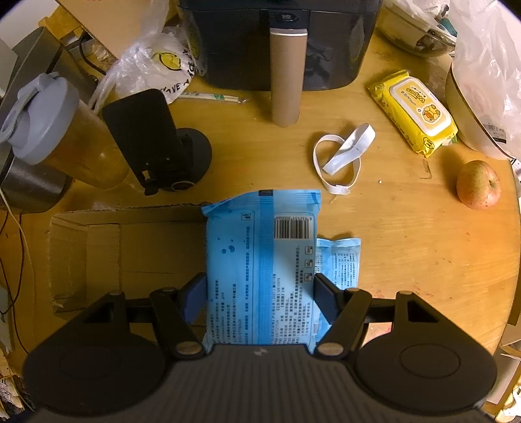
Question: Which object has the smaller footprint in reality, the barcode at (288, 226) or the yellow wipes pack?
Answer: the barcode

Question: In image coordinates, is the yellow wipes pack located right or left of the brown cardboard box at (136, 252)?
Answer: right

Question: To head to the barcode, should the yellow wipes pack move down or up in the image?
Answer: down

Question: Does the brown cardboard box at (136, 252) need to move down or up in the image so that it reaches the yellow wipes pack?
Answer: up

